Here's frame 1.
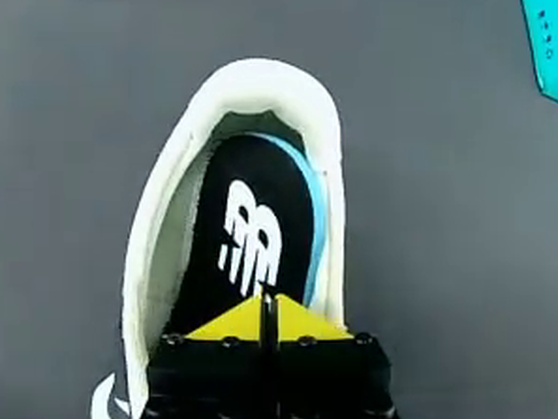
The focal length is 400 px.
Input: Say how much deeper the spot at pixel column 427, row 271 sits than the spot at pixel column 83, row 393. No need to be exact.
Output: 5 cm behind.
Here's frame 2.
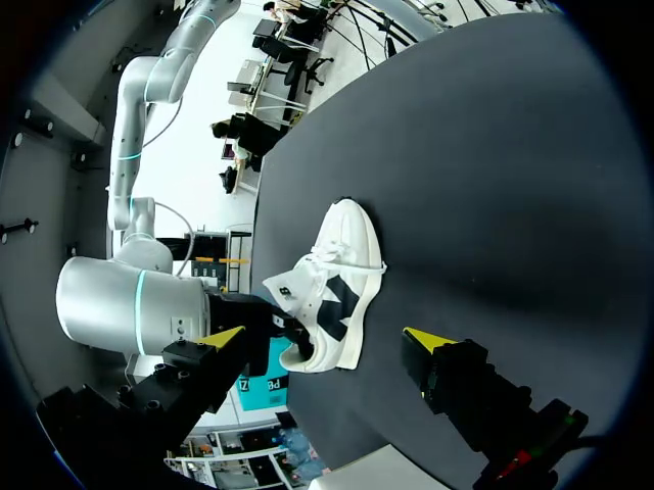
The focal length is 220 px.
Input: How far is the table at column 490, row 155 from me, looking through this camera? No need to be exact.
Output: 16 cm.
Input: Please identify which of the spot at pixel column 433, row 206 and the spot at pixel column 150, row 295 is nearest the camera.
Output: The spot at pixel column 150, row 295 sits closer.
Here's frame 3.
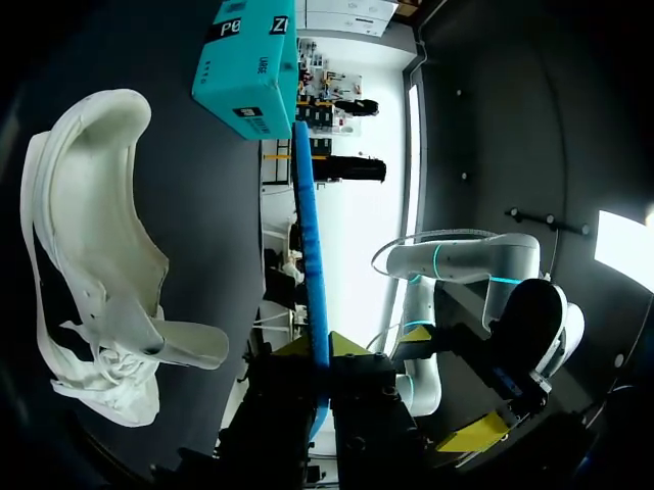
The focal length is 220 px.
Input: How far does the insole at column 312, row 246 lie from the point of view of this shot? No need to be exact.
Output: It's about 8 cm away.
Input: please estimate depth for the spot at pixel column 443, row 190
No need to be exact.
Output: Looks like 286 cm.
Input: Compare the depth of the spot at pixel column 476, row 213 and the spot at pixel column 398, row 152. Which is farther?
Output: The spot at pixel column 398, row 152, it's more distant.
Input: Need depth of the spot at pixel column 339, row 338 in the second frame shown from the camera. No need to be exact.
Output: Somewhere near 30 cm.
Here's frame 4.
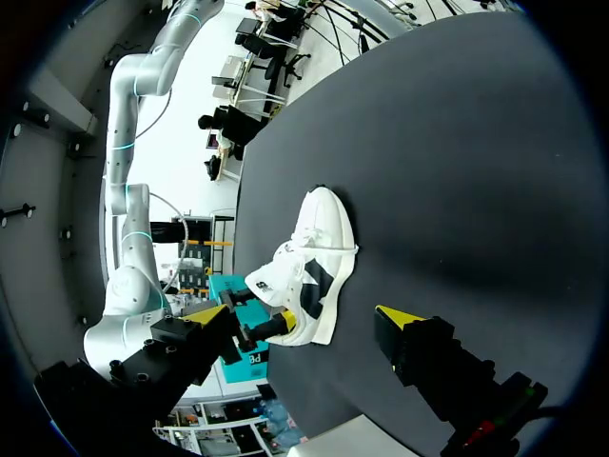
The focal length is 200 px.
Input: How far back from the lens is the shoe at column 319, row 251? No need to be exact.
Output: 28 cm, roughly.
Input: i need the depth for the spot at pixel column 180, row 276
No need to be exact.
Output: The depth is 257 cm.
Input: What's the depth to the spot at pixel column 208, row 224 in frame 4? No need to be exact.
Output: The spot at pixel column 208, row 224 in frame 4 sits about 266 cm away.
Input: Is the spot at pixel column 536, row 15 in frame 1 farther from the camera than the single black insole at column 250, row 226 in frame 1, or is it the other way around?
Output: The spot at pixel column 536, row 15 in frame 1 is more distant.
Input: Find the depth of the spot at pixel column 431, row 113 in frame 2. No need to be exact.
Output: Somewhere near 23 cm.
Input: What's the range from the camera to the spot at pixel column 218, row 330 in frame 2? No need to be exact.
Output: The depth is 21 cm.
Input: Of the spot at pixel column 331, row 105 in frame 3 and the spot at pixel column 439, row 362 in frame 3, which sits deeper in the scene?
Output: The spot at pixel column 439, row 362 in frame 3 is the more distant one.
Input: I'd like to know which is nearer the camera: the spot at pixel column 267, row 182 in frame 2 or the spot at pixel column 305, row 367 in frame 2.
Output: The spot at pixel column 305, row 367 in frame 2 is the nearer one.
